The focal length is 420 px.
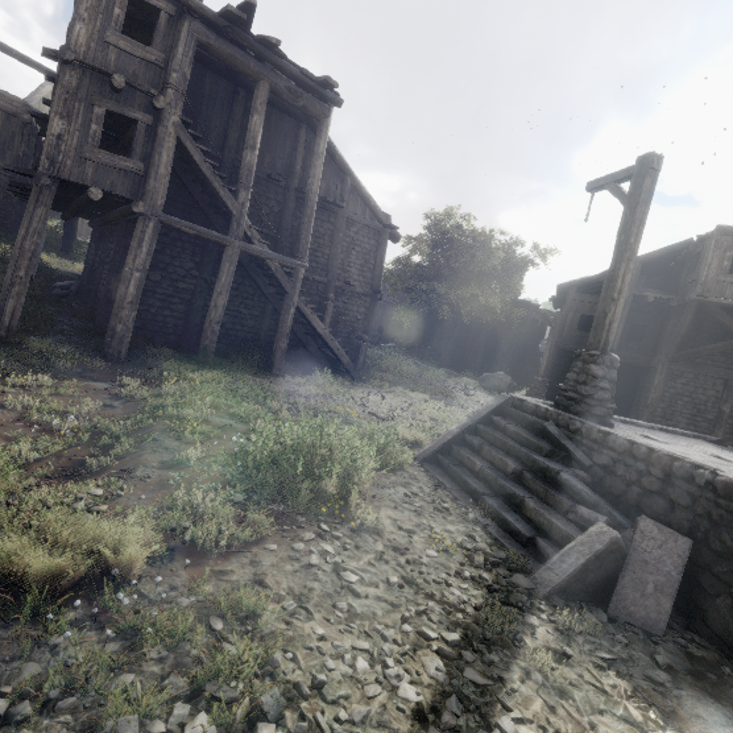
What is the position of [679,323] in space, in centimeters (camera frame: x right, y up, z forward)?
(1365, 191, 1858)

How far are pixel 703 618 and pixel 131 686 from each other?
5256mm

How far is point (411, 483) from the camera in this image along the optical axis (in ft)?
22.5

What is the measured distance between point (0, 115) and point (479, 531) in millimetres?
25913

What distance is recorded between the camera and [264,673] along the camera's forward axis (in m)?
2.75

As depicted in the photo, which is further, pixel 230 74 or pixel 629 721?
pixel 230 74

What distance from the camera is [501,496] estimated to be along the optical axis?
6.32 metres

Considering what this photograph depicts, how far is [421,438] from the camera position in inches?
364

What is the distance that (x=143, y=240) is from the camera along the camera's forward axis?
1082cm

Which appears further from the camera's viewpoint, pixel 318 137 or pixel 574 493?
pixel 318 137

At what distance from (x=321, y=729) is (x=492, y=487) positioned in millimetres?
4651

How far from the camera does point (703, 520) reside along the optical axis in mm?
4664

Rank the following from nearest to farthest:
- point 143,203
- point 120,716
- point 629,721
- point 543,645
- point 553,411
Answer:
point 120,716 < point 629,721 < point 543,645 < point 553,411 < point 143,203

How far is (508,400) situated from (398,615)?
214 inches

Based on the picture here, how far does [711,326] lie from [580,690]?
21.5m

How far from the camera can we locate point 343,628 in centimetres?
331

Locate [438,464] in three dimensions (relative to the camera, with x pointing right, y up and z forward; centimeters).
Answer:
(133, -181, 796)

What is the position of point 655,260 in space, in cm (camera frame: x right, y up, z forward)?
(1459, 540, 2132)

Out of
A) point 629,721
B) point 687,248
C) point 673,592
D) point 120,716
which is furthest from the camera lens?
point 687,248

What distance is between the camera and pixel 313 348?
56.3ft

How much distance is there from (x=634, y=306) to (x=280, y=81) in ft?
66.9

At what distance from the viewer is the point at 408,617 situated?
3577 millimetres

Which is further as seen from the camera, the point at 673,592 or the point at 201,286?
the point at 201,286
